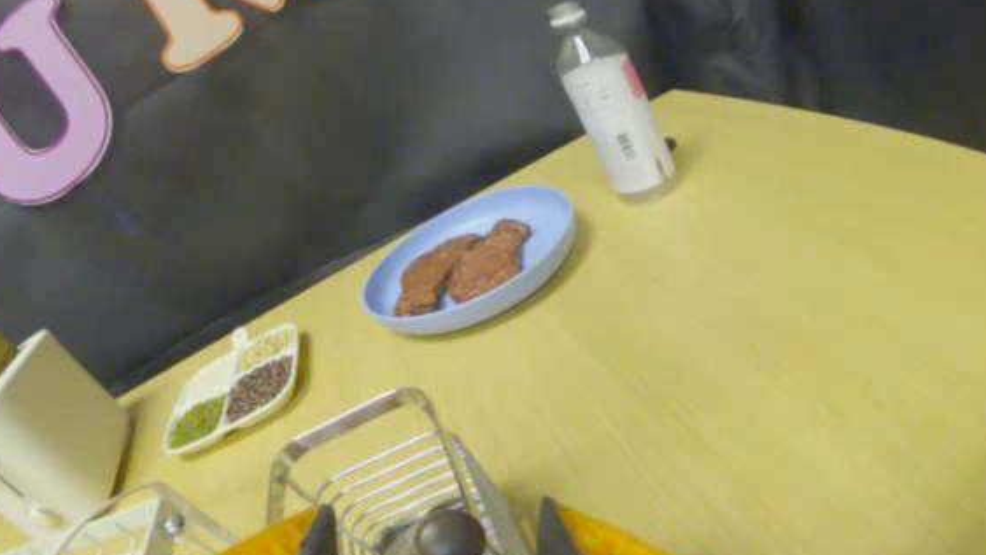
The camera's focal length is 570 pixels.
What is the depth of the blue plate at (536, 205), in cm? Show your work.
Actual span ≈ 19.3 cm
Edge pixels: (369, 314), (573, 212)
Apparent span = √((573 - 369)² + (314 - 212)²) = 228 px
Depth = focal length · actual span / apparent span = 570 · 19.3 / 228 = 48.2 cm
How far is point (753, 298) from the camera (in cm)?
29.4
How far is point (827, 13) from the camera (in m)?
0.613
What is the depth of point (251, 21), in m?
0.615
